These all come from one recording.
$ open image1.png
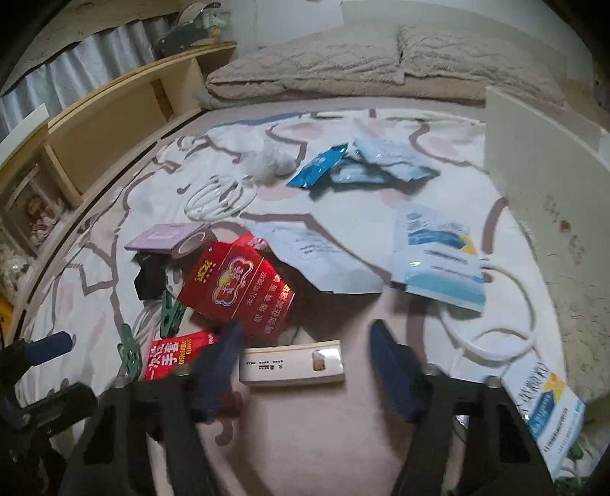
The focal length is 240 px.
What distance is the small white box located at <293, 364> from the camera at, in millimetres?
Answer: It's about 110 mm away.
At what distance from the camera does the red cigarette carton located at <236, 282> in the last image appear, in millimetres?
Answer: The depth is 145 mm.
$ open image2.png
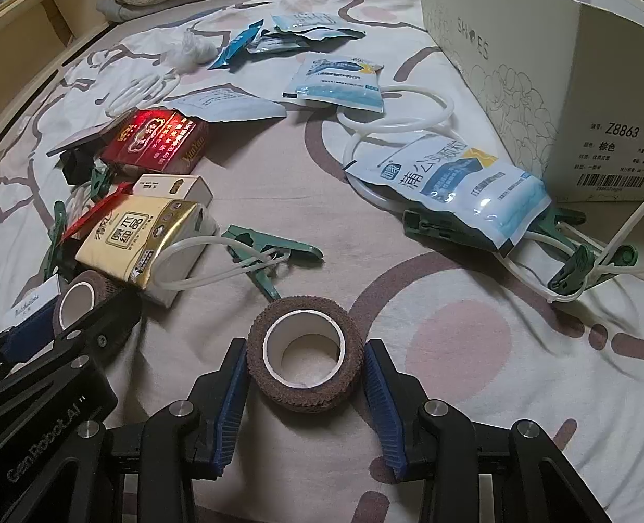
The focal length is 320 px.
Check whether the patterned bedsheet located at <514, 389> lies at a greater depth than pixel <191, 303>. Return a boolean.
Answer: false
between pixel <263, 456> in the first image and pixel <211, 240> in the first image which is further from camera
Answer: It would be pixel <211, 240> in the first image.
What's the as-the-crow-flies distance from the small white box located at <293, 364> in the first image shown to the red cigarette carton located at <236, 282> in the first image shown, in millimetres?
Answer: My estimate is 65 mm.
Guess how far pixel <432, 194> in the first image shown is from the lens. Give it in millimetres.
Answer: The camera is 207 mm from pixel <432, 194> in the first image shown.
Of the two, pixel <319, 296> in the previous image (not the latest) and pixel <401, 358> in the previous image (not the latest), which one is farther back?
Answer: Pixel <319, 296> in the previous image (not the latest).
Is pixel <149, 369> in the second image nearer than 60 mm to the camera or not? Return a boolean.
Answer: false
